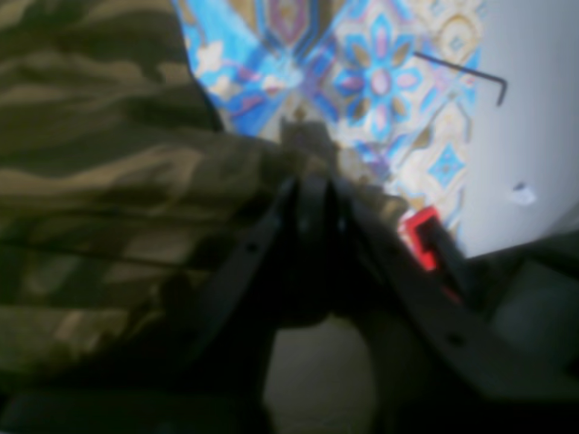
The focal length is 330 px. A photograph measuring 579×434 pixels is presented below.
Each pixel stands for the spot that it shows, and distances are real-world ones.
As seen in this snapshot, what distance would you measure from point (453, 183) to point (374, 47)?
12.9cm

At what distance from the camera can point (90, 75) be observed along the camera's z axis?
15.4 cm

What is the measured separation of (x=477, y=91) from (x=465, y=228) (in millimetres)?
118

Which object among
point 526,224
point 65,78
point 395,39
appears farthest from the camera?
point 526,224

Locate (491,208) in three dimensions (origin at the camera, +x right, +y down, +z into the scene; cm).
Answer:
(18.7, -0.8, 29.0)

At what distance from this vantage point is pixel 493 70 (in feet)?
0.790

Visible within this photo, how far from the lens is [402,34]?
21.1 centimetres

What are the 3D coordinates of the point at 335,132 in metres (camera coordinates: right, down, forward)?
(0.031, -0.056, 0.218)

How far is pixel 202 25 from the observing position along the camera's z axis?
17.8 cm

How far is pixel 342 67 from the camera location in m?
0.206

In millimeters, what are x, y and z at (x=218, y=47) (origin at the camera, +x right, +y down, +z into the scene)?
(-38, -92, 183)

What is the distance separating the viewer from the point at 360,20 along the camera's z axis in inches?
7.89

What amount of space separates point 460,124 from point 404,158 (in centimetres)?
5.6

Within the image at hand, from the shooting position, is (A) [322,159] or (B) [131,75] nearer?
(B) [131,75]

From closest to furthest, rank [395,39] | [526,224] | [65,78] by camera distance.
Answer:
1. [65,78]
2. [395,39]
3. [526,224]

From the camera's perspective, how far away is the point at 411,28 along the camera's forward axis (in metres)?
0.211

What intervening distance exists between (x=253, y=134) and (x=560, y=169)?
30.7cm

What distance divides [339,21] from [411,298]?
189 millimetres

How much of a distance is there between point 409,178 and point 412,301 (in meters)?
0.203

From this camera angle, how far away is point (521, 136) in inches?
10.73

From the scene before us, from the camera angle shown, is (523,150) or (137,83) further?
(523,150)

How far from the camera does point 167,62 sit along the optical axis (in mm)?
165
